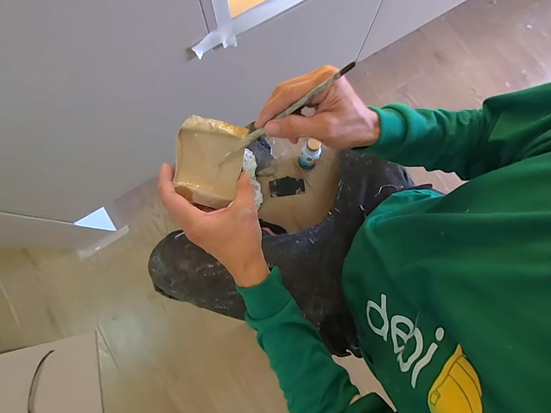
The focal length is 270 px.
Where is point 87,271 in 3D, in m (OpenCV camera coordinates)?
(-0.609, 0.210, 0.862)

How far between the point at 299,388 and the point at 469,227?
0.257 meters

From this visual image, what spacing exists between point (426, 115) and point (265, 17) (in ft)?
0.991

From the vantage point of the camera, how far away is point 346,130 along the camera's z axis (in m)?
0.273

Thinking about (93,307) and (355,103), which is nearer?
(355,103)

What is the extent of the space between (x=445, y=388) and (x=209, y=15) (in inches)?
20.37

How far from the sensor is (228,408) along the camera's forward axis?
0.772m

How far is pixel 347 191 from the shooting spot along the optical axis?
66.4cm

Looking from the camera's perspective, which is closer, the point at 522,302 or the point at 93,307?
the point at 522,302

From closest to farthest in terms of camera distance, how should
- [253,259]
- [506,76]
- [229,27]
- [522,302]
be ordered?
[522,302], [253,259], [229,27], [506,76]

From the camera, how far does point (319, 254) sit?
20.68 inches

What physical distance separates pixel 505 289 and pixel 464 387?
0.085 m

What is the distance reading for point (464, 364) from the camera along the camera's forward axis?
0.220 m

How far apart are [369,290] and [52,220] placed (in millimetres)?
709

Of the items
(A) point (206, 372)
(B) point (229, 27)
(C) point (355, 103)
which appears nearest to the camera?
(C) point (355, 103)

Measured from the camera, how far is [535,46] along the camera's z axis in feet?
3.448

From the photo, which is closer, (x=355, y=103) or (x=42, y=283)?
(x=355, y=103)

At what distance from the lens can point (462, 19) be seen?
1.026 m

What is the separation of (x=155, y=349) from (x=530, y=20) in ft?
6.091

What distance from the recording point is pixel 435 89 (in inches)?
39.17

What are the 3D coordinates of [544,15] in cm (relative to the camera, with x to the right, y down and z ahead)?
(109.4, -77.6, 108.0)

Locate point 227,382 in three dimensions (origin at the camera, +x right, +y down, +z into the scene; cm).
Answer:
(-14.3, 52.8, 79.5)

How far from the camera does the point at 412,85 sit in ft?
3.274
